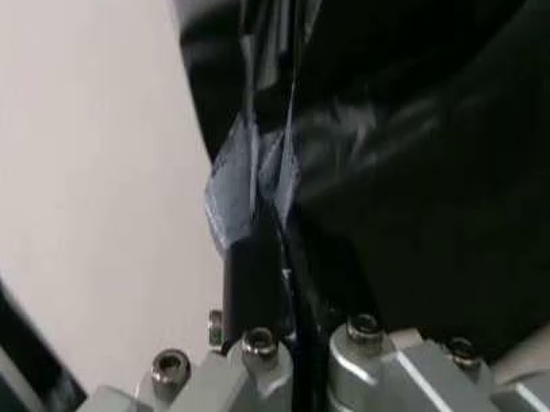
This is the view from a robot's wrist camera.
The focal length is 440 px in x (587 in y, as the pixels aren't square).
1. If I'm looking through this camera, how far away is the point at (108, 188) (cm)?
Depth: 48.3 centimeters.
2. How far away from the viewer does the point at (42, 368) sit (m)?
I'd estimate 1.107 meters.
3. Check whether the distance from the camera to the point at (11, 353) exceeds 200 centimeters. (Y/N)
N.
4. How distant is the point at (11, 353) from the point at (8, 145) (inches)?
I get 28.1 inches.
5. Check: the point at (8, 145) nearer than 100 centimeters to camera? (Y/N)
Y.
